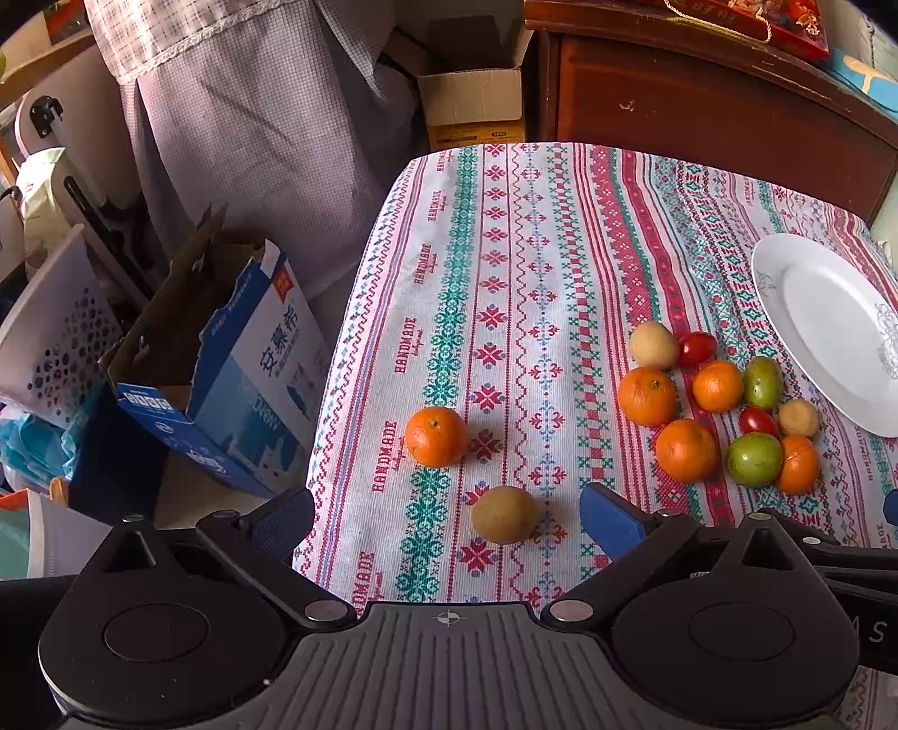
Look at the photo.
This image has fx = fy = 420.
Set the gripper width for the tan round fruit located at 506,513: how wide is it in mm? -> 29 mm
